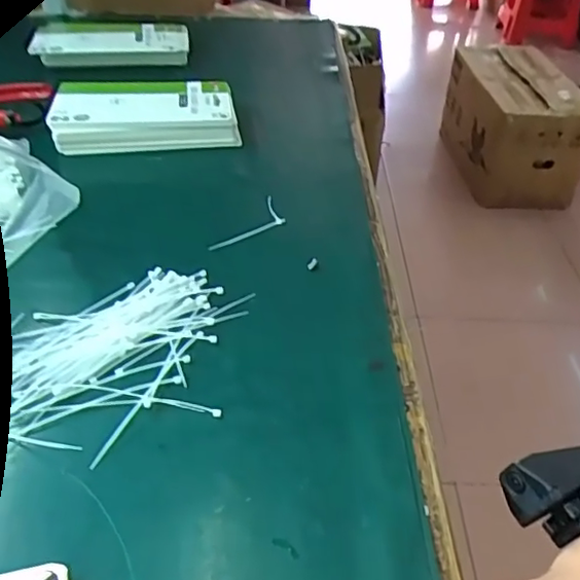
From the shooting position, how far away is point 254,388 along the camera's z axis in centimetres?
38.6

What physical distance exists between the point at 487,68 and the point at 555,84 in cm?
25.7

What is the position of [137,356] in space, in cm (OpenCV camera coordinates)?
(-9.9, 4.3, 40.1)

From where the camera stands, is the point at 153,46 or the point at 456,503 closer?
the point at 153,46

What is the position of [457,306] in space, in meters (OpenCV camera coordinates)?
(0.438, 0.044, 1.618)

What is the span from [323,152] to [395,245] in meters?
1.159

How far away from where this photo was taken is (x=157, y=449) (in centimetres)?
35.3

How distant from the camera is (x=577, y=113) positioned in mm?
1864

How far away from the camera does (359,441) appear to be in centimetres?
36.0

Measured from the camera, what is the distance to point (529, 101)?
2.092 meters

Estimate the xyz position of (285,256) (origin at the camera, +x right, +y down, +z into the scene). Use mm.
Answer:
(-4, -27, 498)

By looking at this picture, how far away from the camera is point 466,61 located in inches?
83.09

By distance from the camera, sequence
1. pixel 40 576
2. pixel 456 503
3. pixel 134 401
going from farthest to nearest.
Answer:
pixel 456 503 → pixel 134 401 → pixel 40 576

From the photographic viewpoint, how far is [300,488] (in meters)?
0.337

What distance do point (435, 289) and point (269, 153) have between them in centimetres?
110.4

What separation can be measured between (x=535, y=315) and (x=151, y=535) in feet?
4.839

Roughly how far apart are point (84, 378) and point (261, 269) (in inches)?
6.30

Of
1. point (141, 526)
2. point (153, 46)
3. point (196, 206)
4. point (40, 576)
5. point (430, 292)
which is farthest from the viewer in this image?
point (430, 292)

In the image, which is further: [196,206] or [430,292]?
[430,292]

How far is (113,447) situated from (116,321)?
0.308 ft

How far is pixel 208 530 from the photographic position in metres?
0.316

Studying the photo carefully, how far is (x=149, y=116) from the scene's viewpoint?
24.51 inches

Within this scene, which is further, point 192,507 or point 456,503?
point 456,503
